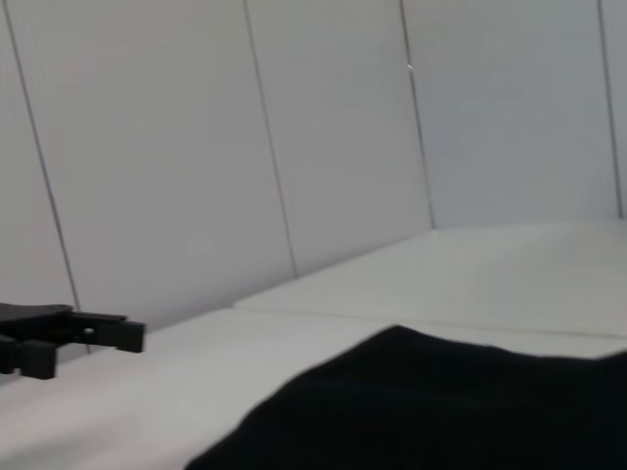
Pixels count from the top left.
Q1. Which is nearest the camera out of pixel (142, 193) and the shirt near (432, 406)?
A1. The shirt near (432, 406).

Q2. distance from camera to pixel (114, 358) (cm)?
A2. 76.7 cm.

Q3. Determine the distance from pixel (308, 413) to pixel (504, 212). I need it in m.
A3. 0.847 m.

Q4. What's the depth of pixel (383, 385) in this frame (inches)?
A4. 19.9 in.

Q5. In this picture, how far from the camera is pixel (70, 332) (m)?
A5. 0.482 m.

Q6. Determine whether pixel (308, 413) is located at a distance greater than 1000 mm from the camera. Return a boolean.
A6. False

